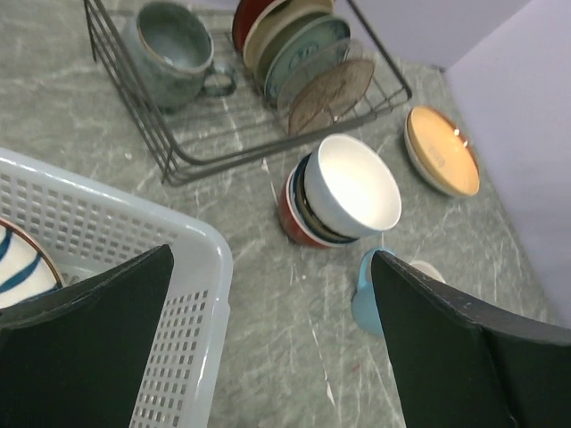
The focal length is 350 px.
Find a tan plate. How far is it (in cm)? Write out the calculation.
Location: (442, 149)
Endpoints: (412, 110), (477, 191)
Size in pixels = sqrt((477 - 412)^2 + (191 - 110)^2) = 104 px
Real size: about 20.1 cm
Depth = focal length * real size / size in pixels = 350 * 20.1 / 104 = 67.6 cm
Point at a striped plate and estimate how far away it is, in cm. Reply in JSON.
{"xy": [28, 272], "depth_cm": 27.1}
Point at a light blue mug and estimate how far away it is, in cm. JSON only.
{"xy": [363, 305], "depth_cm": 44.7}
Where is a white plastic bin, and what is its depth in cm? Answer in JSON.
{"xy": [92, 226], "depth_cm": 28.8}
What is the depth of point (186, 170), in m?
0.426
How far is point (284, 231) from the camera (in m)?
0.462
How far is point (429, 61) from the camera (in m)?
0.861
